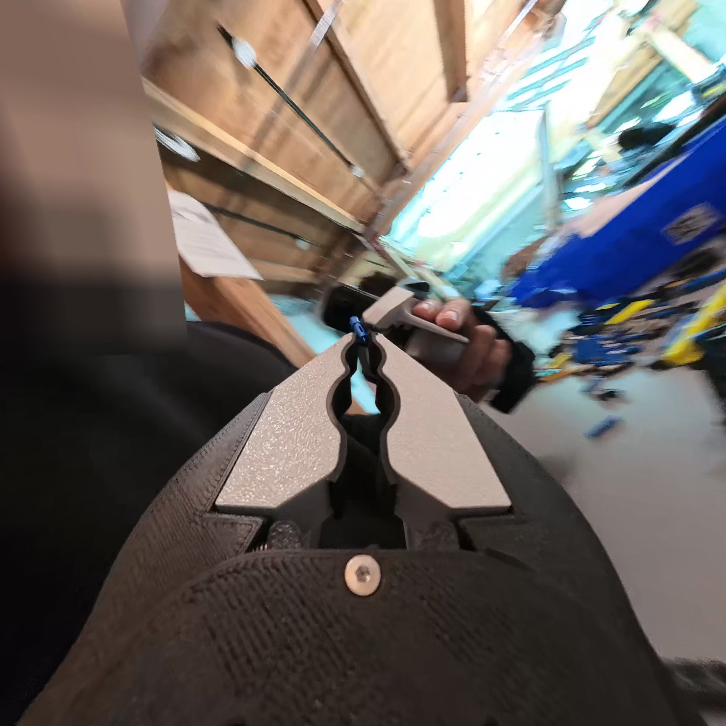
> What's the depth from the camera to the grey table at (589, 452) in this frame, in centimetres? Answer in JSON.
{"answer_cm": 22.8}
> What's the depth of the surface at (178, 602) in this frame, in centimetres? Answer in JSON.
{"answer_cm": 4.6}
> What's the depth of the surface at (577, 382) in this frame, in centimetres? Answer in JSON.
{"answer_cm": 33.1}
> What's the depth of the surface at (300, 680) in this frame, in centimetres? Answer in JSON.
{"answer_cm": 3.9}
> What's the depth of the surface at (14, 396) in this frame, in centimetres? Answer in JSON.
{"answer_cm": 18.9}
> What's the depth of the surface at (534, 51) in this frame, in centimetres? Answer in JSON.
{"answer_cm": 417.7}
